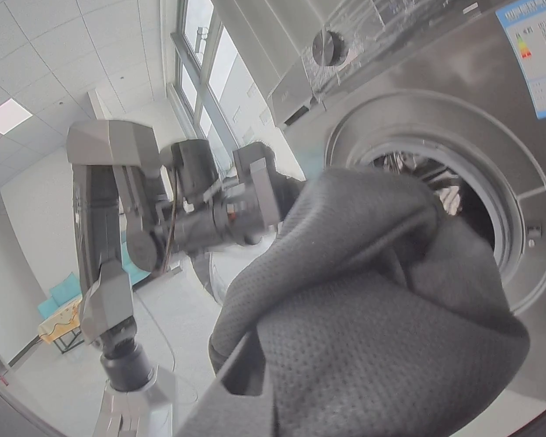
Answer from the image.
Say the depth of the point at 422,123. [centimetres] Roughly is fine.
25 centimetres, roughly.
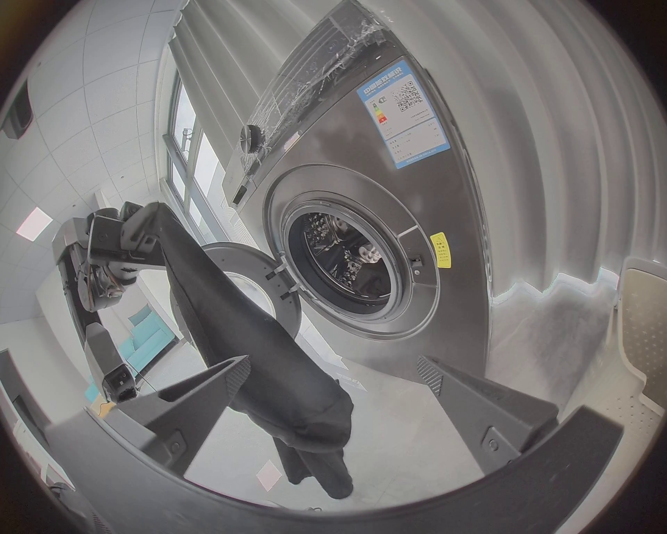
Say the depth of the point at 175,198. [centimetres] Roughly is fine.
267 centimetres, roughly.
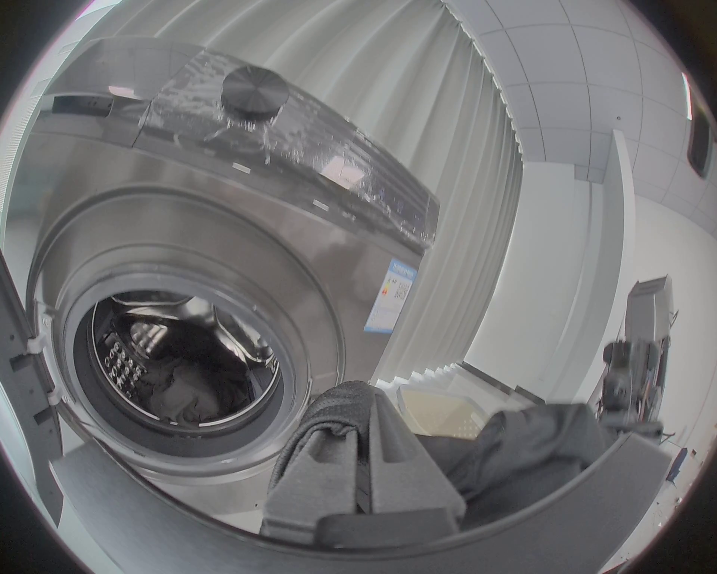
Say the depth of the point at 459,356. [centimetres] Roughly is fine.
198 centimetres, roughly.
